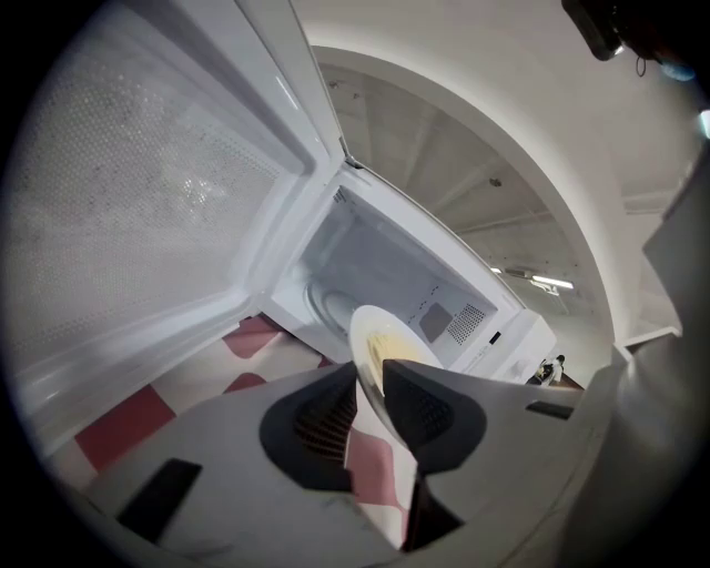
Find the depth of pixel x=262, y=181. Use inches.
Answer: Around 3.9 inches.
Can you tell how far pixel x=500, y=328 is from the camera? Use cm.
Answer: Around 20.2 centimetres.
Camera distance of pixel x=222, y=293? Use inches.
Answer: Around 5.2 inches.
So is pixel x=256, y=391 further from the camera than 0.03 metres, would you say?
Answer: Yes.
